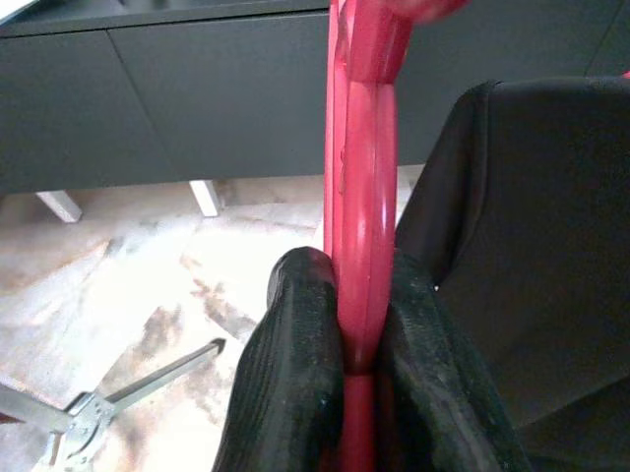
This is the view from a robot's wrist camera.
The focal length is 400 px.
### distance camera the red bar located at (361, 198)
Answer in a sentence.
The red bar located at (361, 198) lies at roughly 0.061 meters from the camera.

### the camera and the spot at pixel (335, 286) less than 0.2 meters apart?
Yep.

